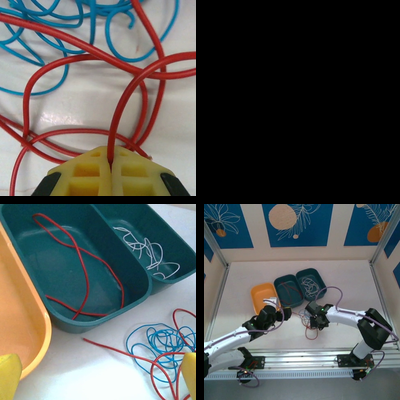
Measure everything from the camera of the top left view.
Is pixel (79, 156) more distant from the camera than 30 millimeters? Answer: Yep.
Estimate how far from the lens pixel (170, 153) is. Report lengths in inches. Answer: 3.9 inches from the camera.
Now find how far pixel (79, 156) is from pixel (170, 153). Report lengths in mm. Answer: They're about 60 millimeters apart.
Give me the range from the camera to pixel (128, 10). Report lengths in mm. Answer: Approximately 79 millimeters.
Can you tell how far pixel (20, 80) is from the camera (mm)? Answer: It's about 102 millimeters away.
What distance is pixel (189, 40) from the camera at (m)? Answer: That's 0.080 meters.
